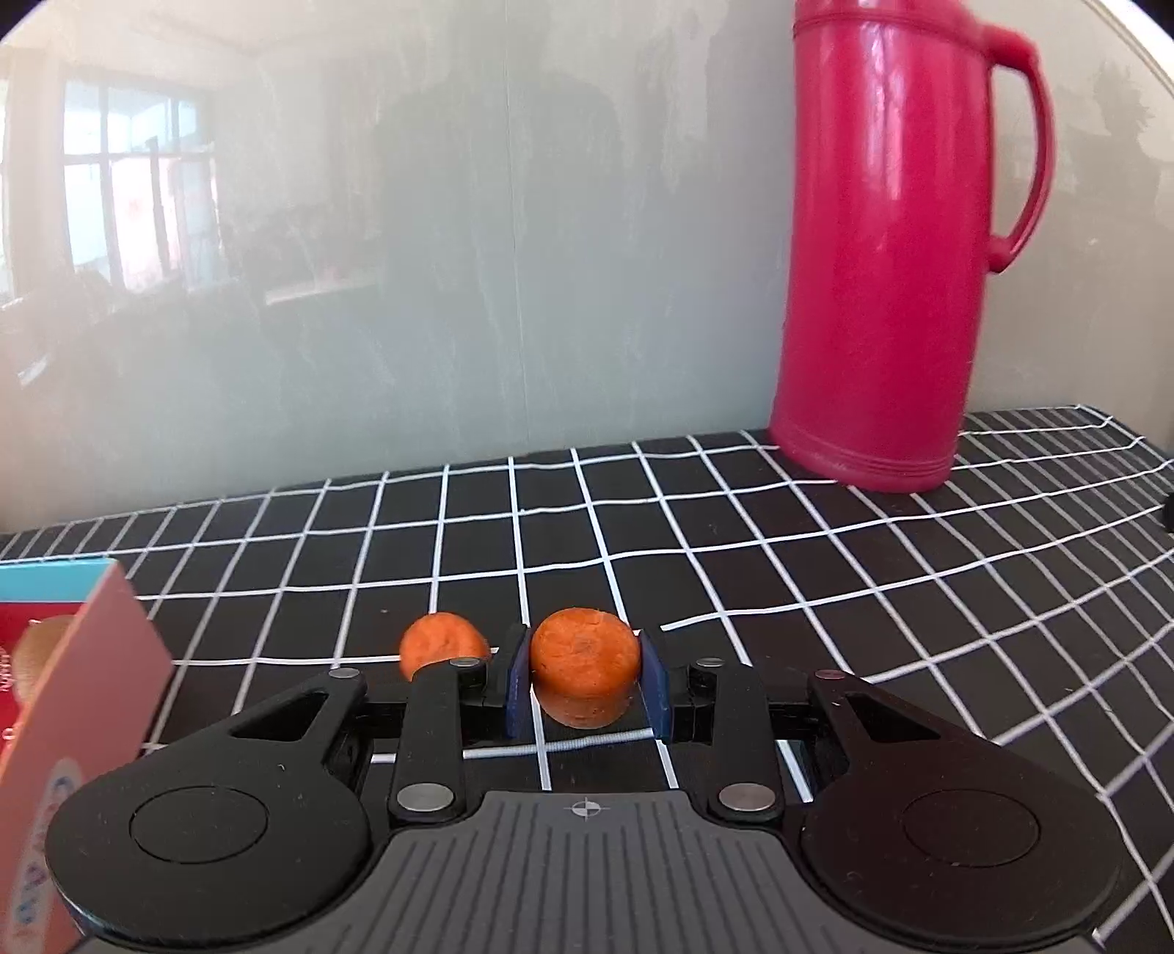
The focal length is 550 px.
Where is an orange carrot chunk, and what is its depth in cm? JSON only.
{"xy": [585, 674], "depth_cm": 11.8}
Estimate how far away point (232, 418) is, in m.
0.327
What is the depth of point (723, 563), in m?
0.247
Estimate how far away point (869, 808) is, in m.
0.054
